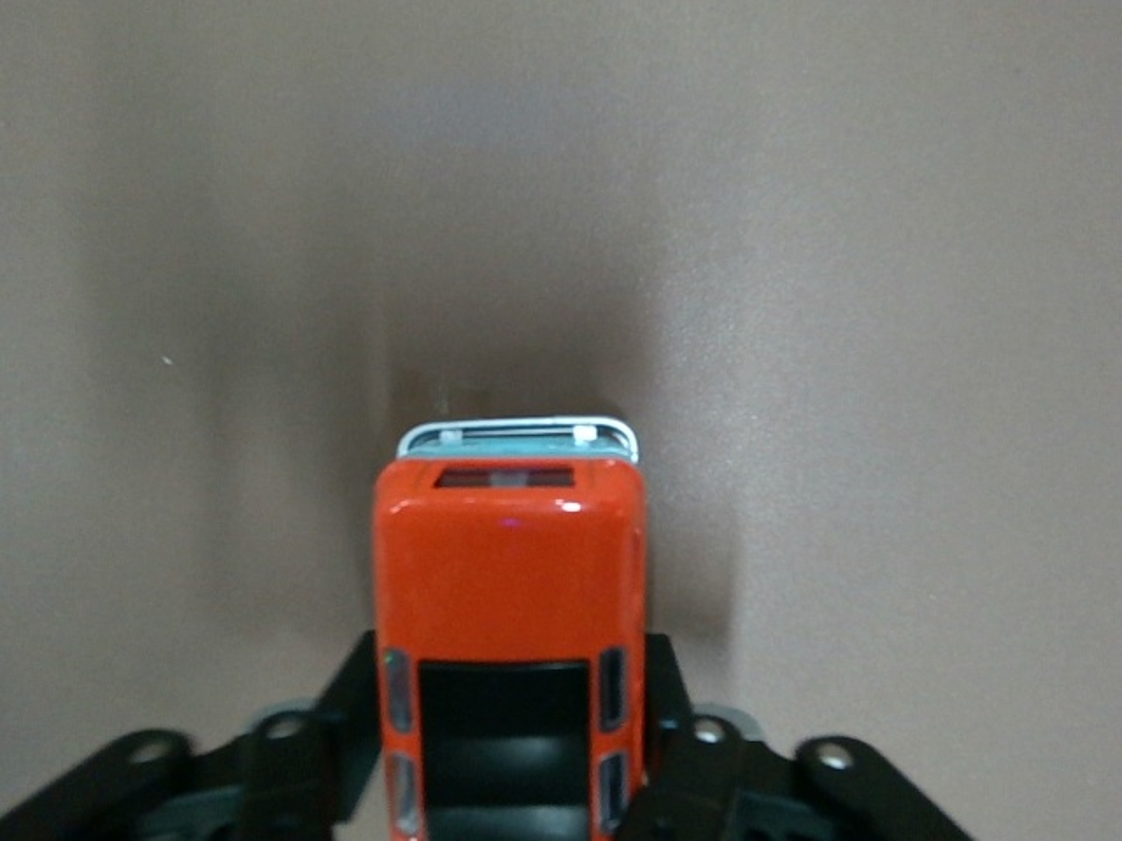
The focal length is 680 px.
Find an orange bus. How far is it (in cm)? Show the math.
Pixel: (512, 521)
Opposite edges: (377, 628), (642, 628)
Span in pixels = 642 - 377 = 265 px
True span ≈ 4.3 cm
Depth = focal length × true span / span in pixels = 680 × 4.3 / 265 = 11.0 cm
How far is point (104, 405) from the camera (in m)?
0.15
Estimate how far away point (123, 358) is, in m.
0.15
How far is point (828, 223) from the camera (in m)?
0.15
